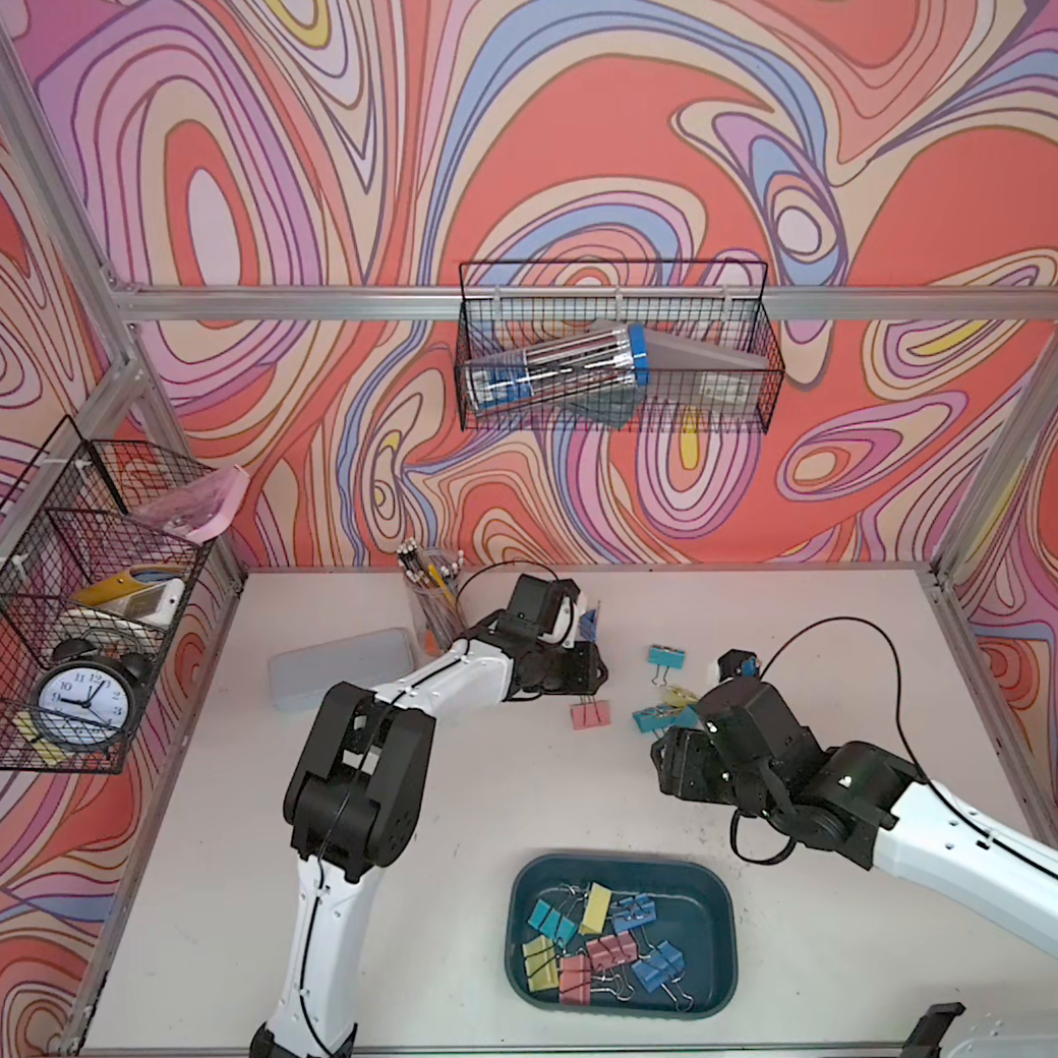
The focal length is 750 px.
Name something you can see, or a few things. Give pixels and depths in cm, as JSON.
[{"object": "pink item in basket", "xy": [197, 510], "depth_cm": 78.4}, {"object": "black alarm clock", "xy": [85, 701], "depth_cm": 68.9}, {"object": "clear tube with blue cap", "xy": [612, 358], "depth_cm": 79.7}, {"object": "yellow white box in basket", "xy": [151, 592], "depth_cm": 75.9}]
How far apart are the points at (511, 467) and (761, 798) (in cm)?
68.5
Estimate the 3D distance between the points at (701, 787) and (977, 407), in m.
0.737
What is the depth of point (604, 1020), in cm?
79.4
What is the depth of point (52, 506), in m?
0.773
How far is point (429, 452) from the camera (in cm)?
110.0
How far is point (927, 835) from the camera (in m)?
0.505
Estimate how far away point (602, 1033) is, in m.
0.791
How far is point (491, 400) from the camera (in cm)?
82.7
